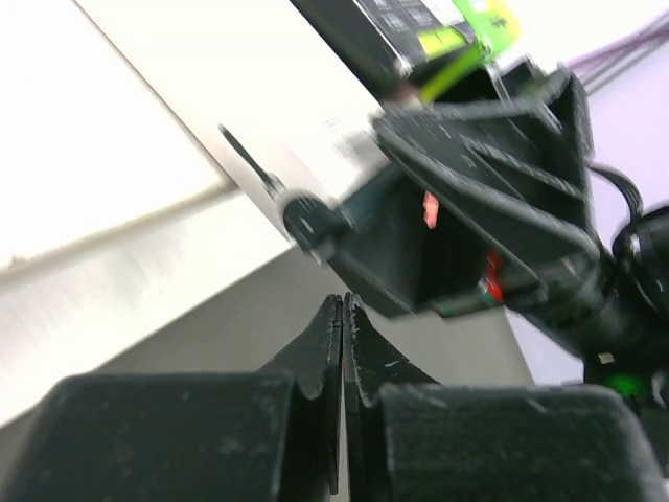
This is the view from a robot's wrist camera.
Say how far the surface at column 148, row 205 is from the surface at column 312, row 381. Use meters. -> 0.085 m
Distance of the surface at column 312, row 381 from the lens? Use meters. -> 0.074 m
I want to know how far the surface at column 169, row 76 is from the camera. Use meters. -> 0.139 m
From where this photo was taken, how far away is the surface at column 69, row 74? Use meters. -> 0.128 m
So how far is the surface at column 488, row 112 from the surface at column 169, row 76? Use meters. -> 0.112 m
What's the depth of the surface at column 72, row 29 in this frame? Use meters. -> 0.135 m
distance camera the surface at column 488, row 112
Use meters. -> 0.145 m
Find the real distance, not the image one, between the surface at column 69, row 74 and the surface at column 72, row 29. Use meters. -> 0.019 m
